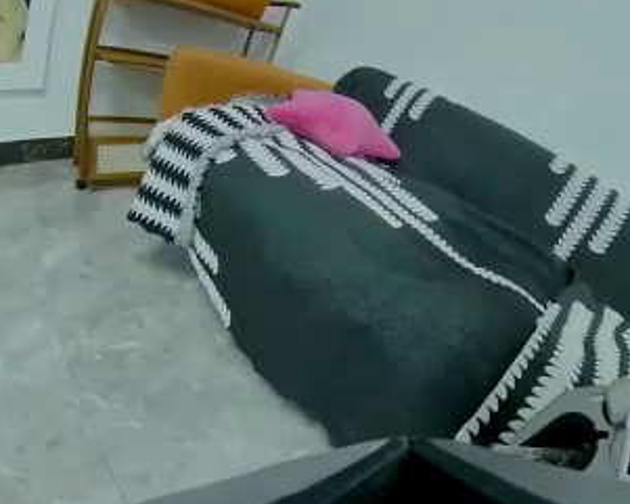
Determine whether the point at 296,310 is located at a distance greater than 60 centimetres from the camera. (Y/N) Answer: N
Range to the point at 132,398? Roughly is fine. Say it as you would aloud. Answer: fifty-three centimetres
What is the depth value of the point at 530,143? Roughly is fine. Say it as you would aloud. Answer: seventy-one centimetres
